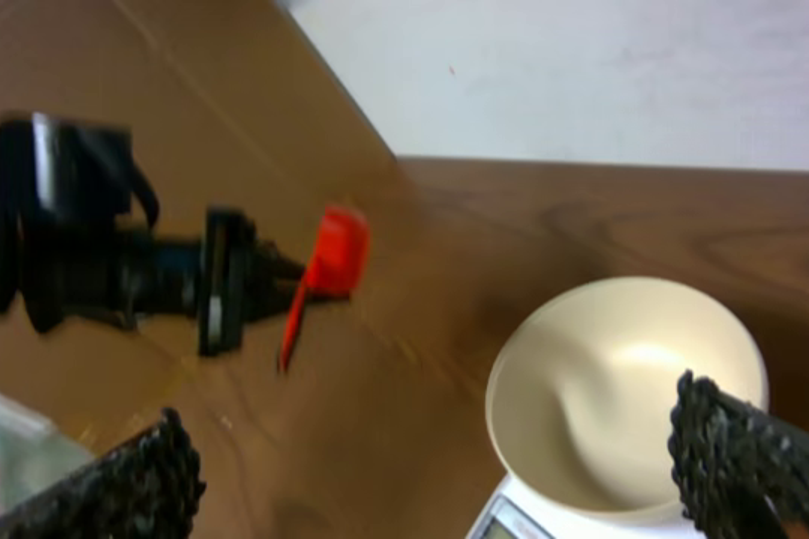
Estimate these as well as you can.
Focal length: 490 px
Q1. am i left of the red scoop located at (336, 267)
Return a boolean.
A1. False

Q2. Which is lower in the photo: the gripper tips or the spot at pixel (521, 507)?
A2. The spot at pixel (521, 507)

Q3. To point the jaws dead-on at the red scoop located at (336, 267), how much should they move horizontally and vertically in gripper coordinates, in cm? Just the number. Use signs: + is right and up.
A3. [-5.7, -6.9]

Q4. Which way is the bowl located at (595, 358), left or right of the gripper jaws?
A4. right

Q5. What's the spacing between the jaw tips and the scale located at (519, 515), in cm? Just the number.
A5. 32.0

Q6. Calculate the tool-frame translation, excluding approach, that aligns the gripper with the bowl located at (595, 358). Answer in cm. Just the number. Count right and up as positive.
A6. [14.0, -15.4]

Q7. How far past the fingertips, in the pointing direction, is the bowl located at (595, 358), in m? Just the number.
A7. 0.249

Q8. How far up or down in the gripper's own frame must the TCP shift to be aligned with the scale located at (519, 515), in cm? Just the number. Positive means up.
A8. -25.1

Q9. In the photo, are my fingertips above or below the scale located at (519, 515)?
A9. Above

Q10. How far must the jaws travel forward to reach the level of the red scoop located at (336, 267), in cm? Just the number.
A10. 23.5

